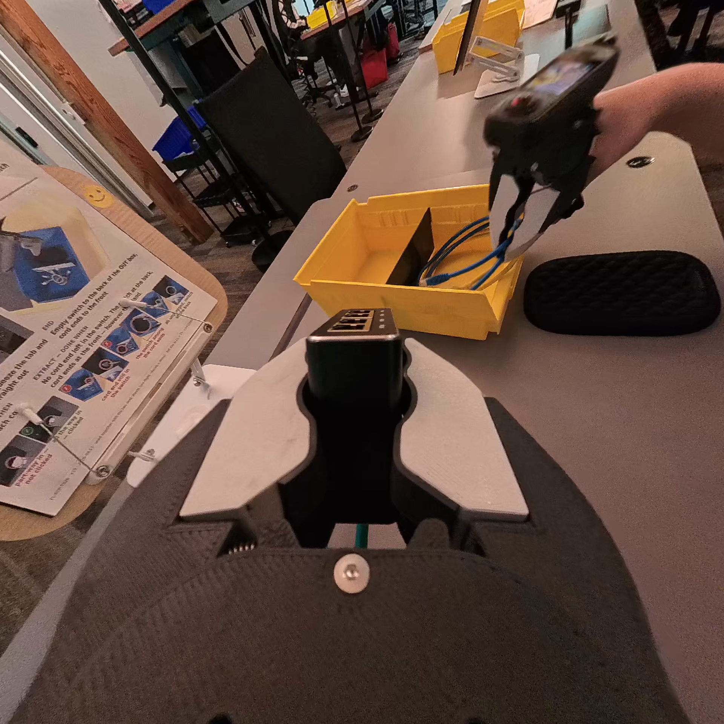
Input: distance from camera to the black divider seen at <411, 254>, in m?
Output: 0.471 metres
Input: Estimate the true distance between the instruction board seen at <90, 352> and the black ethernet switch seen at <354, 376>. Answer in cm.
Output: 37.5 centimetres
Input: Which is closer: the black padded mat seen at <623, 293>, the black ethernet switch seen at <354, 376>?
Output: The black ethernet switch
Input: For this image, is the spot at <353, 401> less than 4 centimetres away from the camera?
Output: No
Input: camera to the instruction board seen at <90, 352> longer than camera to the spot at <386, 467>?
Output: Yes
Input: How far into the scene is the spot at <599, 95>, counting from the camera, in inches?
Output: 10.8 inches
